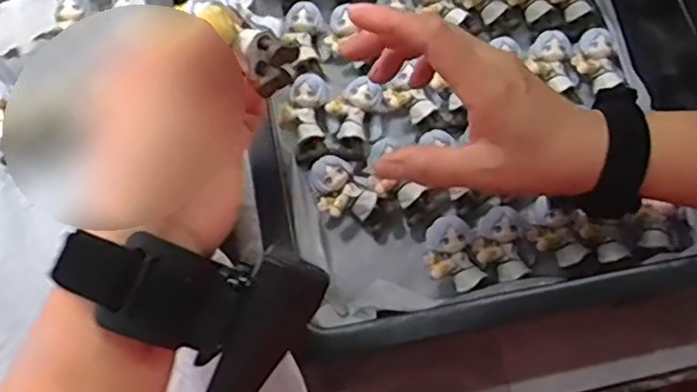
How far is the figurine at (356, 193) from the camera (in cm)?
46.5
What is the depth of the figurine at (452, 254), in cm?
45.1
